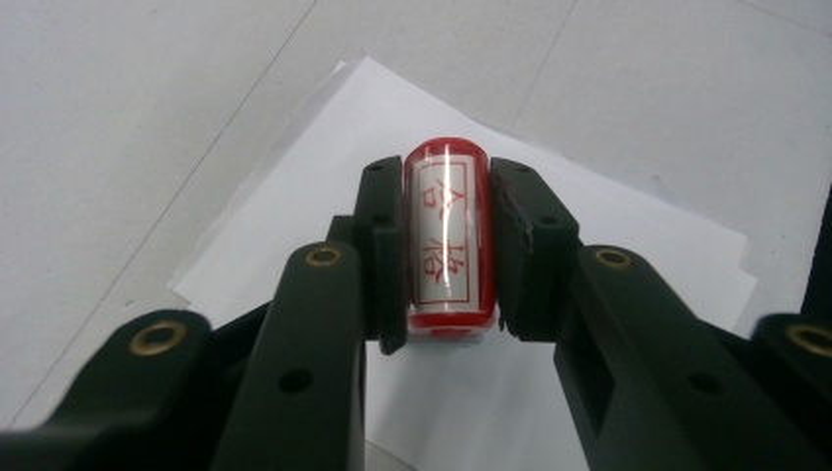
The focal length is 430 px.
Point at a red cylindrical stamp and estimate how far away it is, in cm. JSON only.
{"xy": [446, 165], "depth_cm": 10.6}
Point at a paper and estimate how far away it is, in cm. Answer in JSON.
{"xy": [469, 411], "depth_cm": 12.6}
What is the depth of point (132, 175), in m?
0.15
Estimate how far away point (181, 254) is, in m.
0.14
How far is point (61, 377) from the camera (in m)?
0.13
